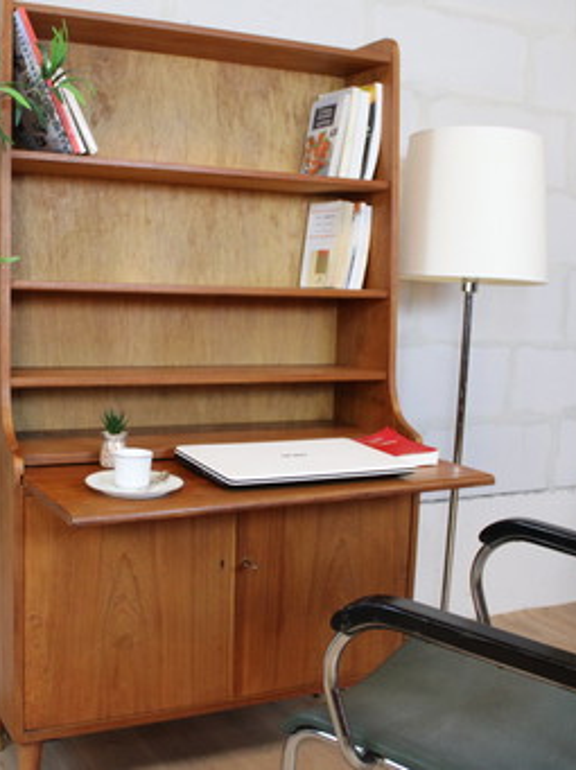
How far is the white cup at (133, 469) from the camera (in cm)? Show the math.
Edges: (132, 447), (132, 491)
Physical span ≈ 8.4 cm
Apparent span = 491 - 447 = 44 px
Focal length ≈ 930 px
Depth = focal length × physical span / apparent span = 930 × 8.4 / 44 = 177.5 cm
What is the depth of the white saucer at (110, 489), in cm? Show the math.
Edges: (84, 482), (184, 484)
Physical span ≈ 19.5 cm
Apparent span = √((184 - 84)² + (484 - 482)²) = 100 px
Depth = focal length × physical span / apparent span = 930 × 19.5 / 100 = 181.3 cm
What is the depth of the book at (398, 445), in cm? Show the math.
Edges: (371, 434), (437, 464)
Physical span ≈ 16.6 cm
Apparent span = √((437 - 371)² + (464 - 434)²) = 72 px
Depth = focal length × physical span / apparent span = 930 × 16.6 / 72 = 214.4 cm
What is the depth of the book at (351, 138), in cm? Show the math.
Edges: (361, 87), (348, 178)
Physical span ≈ 23.2 cm
Apparent span = √((361 - 348)² + (178 - 87)²) = 92 px
Depth = focal length × physical span / apparent span = 930 × 23.2 / 92 = 234.5 cm
